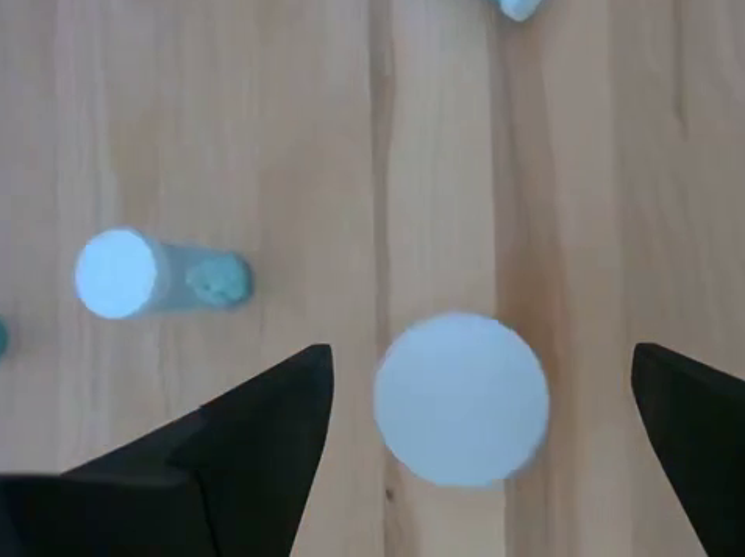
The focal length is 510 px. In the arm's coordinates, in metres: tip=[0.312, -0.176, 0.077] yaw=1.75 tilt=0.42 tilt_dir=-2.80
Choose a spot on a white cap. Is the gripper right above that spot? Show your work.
White cap: pixel (461, 398)
Where the gripper would land: (485, 359)
Offset right in the picture ≈ -0.007 m
Offset up in the picture ≈ -0.010 m
Picture right, in the arm's axes = (cos(yaw), sin(yaw)) = (cos(1.75), sin(1.75)) = (-0.178, 0.984)
Picture up, in the arm's axes = (-sin(yaw), cos(yaw)) = (-0.984, -0.178)
Move = offset right × picture right + offset up × picture up = -0.007 × (-0.178, 0.984) + (-0.010) × (-0.984, -0.178) = (0.011, -0.005) m
Goal = tip + move = (0.312, -0.176) + (0.011, -0.005) = (0.323, -0.181) m
Length of the move = √(0.011² + (-0.005)²) = 0.012 m
Lined up (within 0.02 m)? 0.012 < 0.02, so yes
